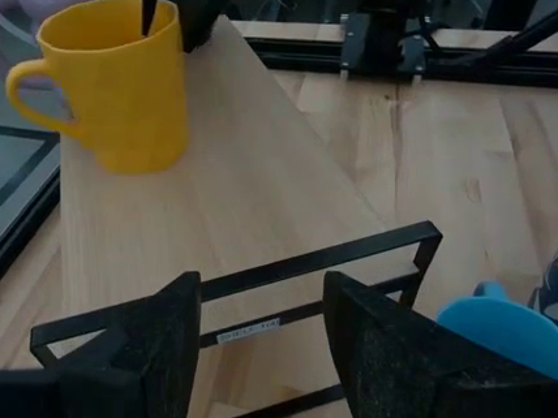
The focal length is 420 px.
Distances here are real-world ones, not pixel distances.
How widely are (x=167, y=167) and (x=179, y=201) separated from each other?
0.127 ft

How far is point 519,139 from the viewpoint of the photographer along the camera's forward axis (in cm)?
57.5

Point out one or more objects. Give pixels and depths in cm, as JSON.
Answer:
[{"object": "orange mug", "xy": [117, 81], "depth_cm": 23.8}, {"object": "lilac mug", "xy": [26, 4], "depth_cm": 28.5}]

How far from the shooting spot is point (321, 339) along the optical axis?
367 mm

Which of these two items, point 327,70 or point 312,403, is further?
point 327,70

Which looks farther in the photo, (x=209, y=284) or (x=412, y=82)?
(x=412, y=82)

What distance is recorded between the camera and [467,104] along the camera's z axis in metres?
0.63

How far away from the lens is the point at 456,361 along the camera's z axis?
6.4 cm

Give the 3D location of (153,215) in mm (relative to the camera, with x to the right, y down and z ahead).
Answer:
(-81, 4, 263)

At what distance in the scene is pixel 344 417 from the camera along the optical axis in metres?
0.32

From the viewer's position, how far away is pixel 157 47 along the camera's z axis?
0.24m

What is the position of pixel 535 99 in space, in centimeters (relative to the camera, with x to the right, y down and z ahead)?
(35.9, -15.4, 64.3)

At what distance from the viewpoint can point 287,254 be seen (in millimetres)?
244

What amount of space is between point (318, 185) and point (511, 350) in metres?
0.17

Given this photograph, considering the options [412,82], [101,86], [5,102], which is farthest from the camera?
[5,102]

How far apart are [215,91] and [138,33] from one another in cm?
11.0

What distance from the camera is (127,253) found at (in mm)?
240

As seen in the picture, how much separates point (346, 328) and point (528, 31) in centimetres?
68.5
